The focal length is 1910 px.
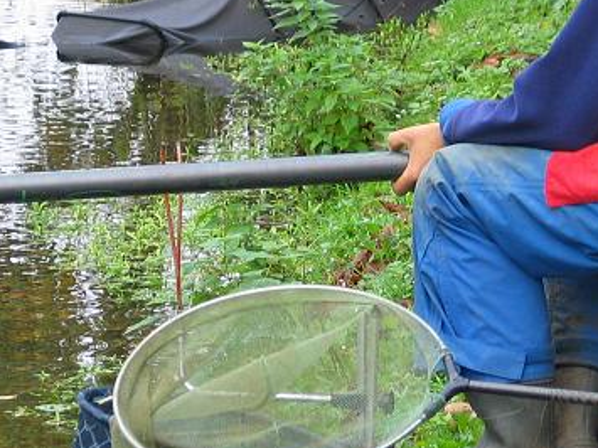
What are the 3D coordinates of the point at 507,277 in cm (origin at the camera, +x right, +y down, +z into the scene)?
(42, 11, 378)

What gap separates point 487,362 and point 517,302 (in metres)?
0.14

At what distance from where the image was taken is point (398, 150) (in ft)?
13.3

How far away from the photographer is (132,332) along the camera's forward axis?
21.0ft

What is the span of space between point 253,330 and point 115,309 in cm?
311

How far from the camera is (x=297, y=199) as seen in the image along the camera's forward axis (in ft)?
26.0

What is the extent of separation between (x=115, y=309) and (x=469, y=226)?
10.1 feet

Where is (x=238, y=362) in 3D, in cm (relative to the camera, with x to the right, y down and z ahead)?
(-11, 26, 361)

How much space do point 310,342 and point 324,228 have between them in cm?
368

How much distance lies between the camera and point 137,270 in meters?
7.10

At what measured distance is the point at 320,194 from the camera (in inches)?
311

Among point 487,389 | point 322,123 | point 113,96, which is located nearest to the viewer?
point 487,389

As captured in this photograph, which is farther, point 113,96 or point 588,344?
point 113,96

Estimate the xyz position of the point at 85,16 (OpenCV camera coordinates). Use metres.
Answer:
(-1.25, -1.22, 11.18)

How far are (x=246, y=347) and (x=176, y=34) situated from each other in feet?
25.3

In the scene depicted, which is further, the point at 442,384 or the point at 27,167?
the point at 27,167

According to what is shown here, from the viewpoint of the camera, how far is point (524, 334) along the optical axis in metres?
3.79

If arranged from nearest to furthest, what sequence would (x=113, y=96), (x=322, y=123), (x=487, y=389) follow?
(x=487, y=389), (x=322, y=123), (x=113, y=96)

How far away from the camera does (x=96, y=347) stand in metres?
6.31

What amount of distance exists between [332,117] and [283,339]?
4.41 metres

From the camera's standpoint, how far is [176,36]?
11.2 m

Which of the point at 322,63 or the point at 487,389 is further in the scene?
the point at 322,63

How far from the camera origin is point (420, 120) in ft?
26.3
